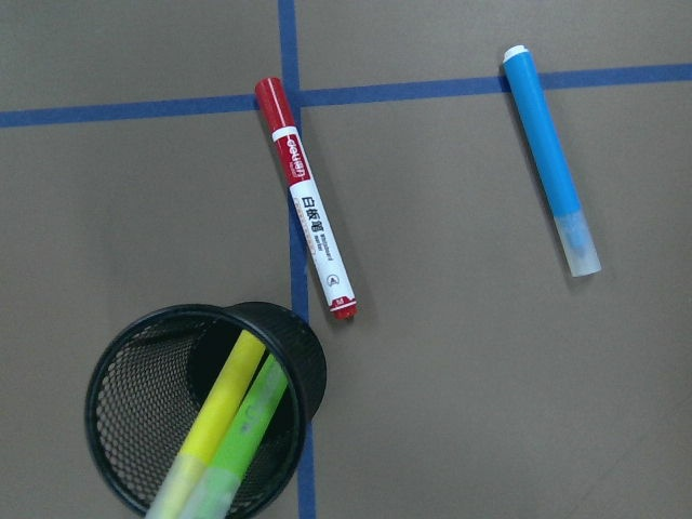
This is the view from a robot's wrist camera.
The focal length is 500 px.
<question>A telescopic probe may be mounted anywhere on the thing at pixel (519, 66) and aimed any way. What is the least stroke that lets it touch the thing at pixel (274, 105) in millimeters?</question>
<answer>116 millimeters</answer>
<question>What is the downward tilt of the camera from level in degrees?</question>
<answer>86 degrees</answer>
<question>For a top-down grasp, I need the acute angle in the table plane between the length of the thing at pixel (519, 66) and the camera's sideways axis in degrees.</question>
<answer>72 degrees</answer>
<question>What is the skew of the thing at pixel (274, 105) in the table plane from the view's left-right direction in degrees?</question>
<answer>71 degrees</answer>
